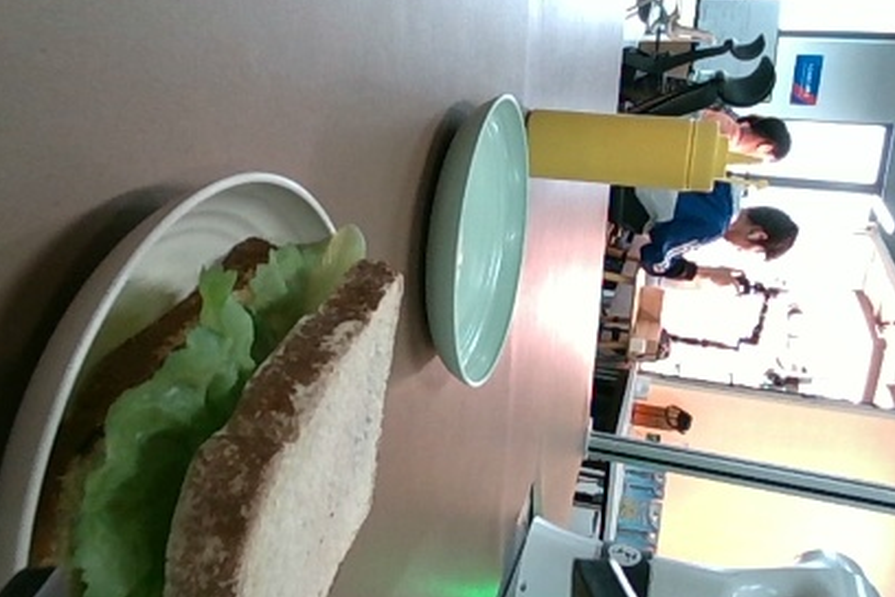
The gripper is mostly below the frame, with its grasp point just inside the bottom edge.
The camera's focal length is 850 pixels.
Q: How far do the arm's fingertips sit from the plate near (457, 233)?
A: It's 34.3 centimeters.
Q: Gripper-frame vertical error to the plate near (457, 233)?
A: You'd move 4.8 centimeters up.
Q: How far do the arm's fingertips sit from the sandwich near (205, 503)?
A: It's 4.8 centimeters.
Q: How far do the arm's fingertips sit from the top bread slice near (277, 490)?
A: It's 4.9 centimeters.
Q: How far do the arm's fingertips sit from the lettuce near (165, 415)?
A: It's 7.0 centimeters.
